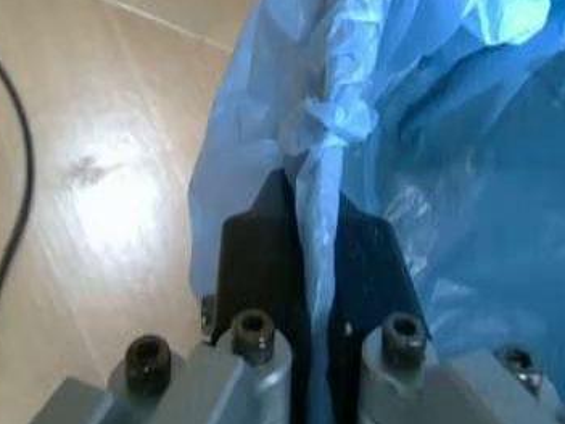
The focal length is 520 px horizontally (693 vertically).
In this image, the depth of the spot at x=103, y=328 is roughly 51.0 cm.
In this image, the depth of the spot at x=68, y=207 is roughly 50.9 cm.
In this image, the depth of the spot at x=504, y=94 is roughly 22.5 cm.
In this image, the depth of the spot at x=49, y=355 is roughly 49.6 cm.
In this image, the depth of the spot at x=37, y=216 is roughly 50.1 cm.
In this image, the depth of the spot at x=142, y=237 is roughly 52.5 cm.
